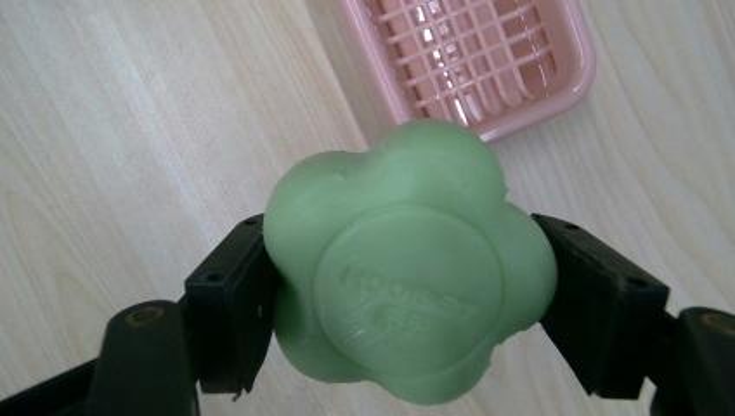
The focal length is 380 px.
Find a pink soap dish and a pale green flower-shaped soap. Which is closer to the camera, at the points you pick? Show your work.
Pink soap dish: at (481, 65), depth ≈ 16.2 cm
Pale green flower-shaped soap: at (415, 262), depth ≈ 6.8 cm
Compare the depths: 6.8 < 16.2
Closer: pale green flower-shaped soap
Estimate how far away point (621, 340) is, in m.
0.066
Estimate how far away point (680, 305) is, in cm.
18.8
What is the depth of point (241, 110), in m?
0.176
